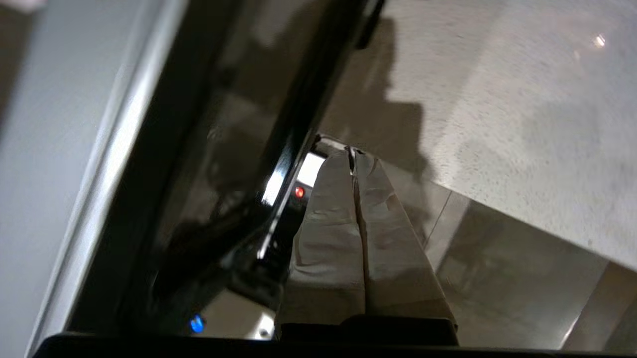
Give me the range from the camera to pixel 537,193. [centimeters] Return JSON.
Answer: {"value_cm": 32.6}
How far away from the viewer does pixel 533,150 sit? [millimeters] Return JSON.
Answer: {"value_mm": 321}
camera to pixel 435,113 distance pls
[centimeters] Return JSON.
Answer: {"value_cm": 32.7}
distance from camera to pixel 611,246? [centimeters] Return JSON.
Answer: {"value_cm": 32.6}
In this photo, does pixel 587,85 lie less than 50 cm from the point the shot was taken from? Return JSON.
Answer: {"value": true}
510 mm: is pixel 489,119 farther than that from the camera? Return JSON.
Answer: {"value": false}
